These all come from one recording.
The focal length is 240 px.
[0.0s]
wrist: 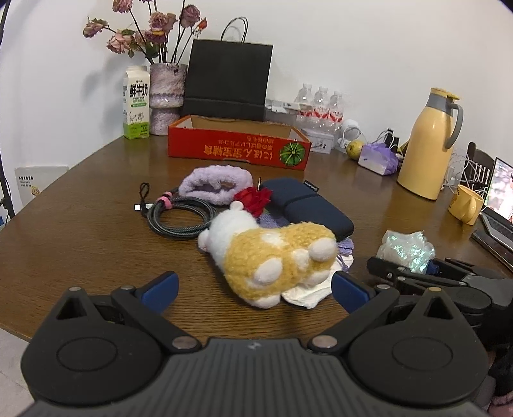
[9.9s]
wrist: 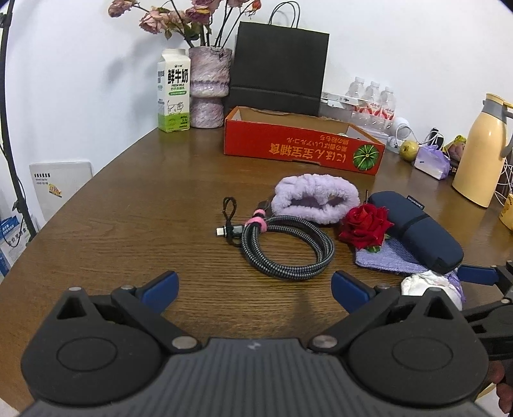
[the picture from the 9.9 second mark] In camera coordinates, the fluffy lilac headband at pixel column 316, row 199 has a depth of 26.0 cm.
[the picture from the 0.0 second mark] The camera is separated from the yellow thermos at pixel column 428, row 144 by 48.7 cm.
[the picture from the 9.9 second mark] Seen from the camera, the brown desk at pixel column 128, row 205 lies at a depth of 27.2 cm.
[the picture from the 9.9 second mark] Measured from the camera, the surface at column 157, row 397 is 3.6 cm away.
